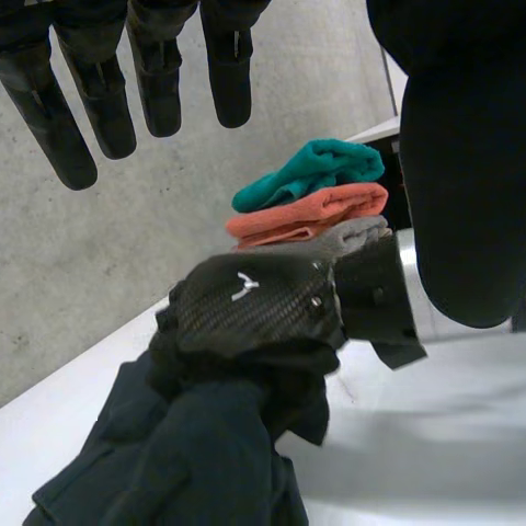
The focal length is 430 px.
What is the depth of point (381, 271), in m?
0.242
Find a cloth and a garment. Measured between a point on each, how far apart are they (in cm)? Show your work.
Cloth: pixel (301, 219), depth ≈ 60.5 cm
Garment: pixel (351, 235), depth ≈ 60.1 cm
Difference across the image ≈ 7.2 cm
Depth difference = 60.5 − 60.1 = 0.4 cm
Distance = √(difference across the image² + depth difference²) = √(7.2² + 0.4²) = 7.2 cm
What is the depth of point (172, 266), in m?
0.948
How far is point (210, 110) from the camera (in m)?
1.111
